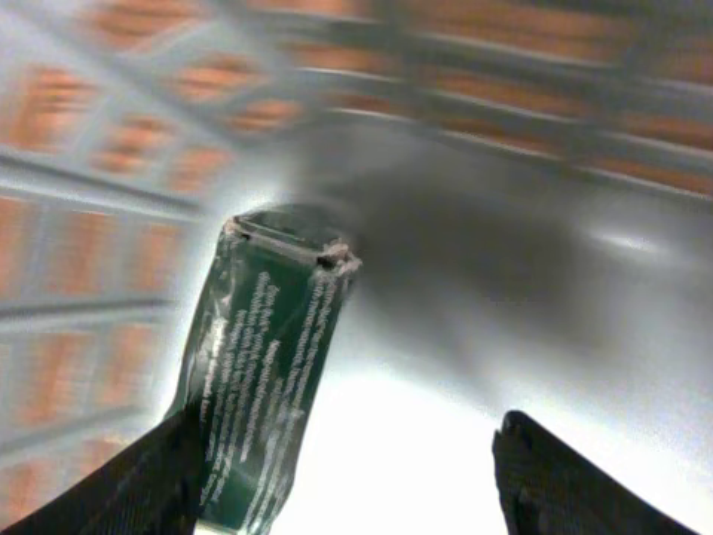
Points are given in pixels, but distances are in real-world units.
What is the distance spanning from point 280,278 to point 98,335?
7.3 centimetres

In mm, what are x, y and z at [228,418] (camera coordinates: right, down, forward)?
(-23, 27, 86)

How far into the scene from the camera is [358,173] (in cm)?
14.0

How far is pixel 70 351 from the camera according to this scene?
12.1 centimetres

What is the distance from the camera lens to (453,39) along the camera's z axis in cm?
7.9

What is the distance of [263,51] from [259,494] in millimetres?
86

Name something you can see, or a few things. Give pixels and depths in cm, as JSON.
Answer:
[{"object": "grey basket", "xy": [0, 193], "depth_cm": 9.2}, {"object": "dark green packet", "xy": [263, 370], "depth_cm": 8.6}]

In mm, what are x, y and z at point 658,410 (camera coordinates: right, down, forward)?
(77, 36, 123)

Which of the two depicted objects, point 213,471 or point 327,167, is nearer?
point 213,471

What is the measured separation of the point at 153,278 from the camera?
5.55 inches

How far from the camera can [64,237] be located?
0.109 meters

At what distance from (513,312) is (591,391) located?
0.028 meters

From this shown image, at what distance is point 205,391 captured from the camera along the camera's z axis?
0.284 feet

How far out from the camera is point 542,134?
10.6 centimetres

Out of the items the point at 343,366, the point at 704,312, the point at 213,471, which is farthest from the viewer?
the point at 343,366

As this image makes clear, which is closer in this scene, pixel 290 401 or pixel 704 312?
pixel 290 401

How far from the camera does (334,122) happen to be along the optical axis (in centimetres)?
13.4

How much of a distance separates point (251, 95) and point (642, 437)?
13.0 centimetres
